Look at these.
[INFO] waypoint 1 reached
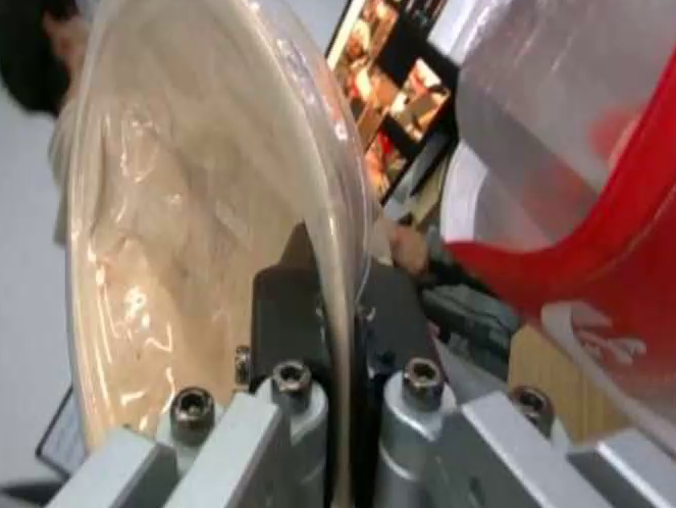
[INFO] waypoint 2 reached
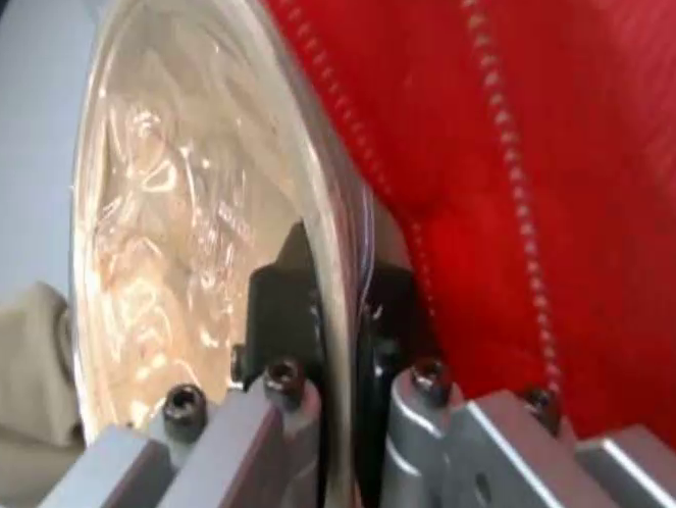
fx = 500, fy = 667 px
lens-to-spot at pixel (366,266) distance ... 12.3 centimetres
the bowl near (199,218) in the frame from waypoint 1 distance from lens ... 18.8 centimetres
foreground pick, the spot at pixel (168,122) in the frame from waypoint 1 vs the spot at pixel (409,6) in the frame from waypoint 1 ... the spot at pixel (168,122) in the frame from waypoint 1
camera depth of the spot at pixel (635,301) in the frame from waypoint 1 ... 27.0 centimetres
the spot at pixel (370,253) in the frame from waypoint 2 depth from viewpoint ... 12.5 centimetres
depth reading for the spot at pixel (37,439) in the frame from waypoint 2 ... 71.3 centimetres
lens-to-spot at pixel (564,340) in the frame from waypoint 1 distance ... 30.4 centimetres
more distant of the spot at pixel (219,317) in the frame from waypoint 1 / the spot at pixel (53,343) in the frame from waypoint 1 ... the spot at pixel (53,343) in the frame from waypoint 1
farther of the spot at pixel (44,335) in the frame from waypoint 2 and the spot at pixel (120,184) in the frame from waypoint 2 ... the spot at pixel (44,335) in the frame from waypoint 2
